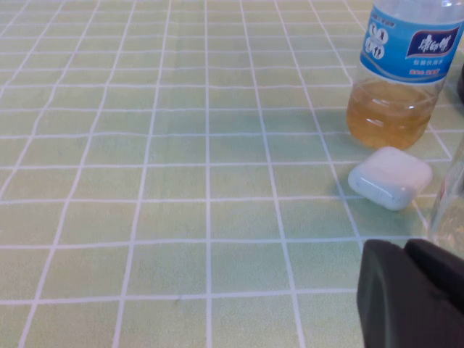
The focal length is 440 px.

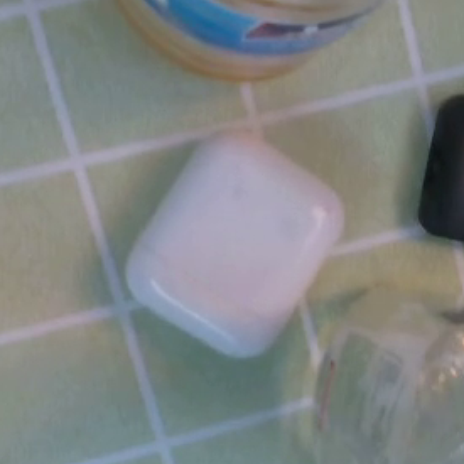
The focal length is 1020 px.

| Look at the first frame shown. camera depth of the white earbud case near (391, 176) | 30.1 cm |
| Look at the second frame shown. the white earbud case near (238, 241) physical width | 4.3 cm |
